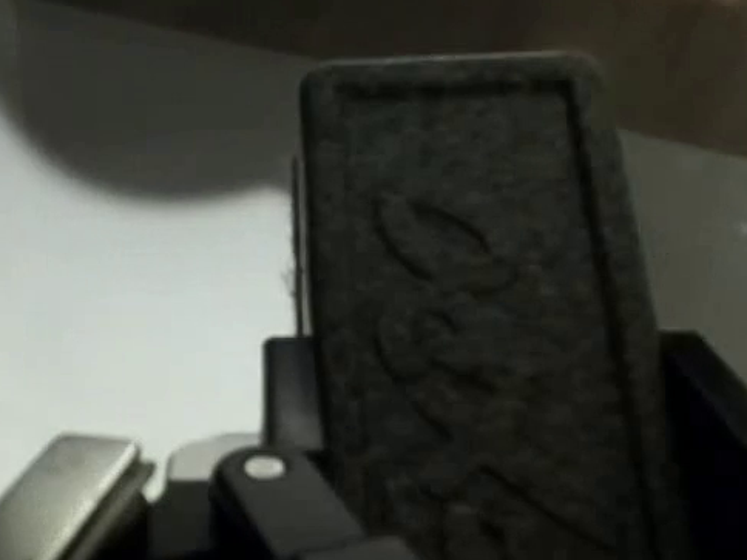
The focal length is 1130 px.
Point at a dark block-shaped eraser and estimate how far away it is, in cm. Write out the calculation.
Location: (473, 242)
Edges: (317, 393), (653, 326)
Span in pixels = √((653 − 317)² + (393 − 326)²) = 343 px
Real span ≈ 4.9 cm
Depth = focal length × real span ÷ span in pixels = 1130 × 4.9 ÷ 343 = 16.1 cm
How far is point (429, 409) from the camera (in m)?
0.154
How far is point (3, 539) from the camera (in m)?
0.109
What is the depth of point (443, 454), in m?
0.151
